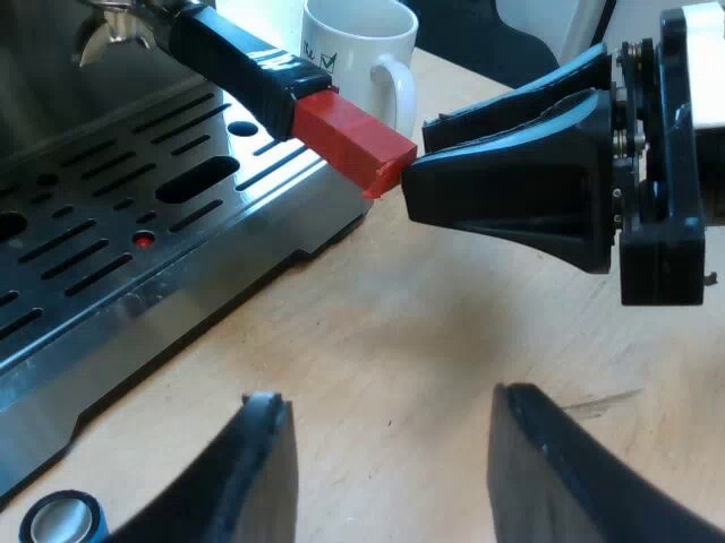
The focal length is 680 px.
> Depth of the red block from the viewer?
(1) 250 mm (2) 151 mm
1
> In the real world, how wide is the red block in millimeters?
25 mm
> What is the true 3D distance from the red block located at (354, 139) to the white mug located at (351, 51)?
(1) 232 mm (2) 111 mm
1
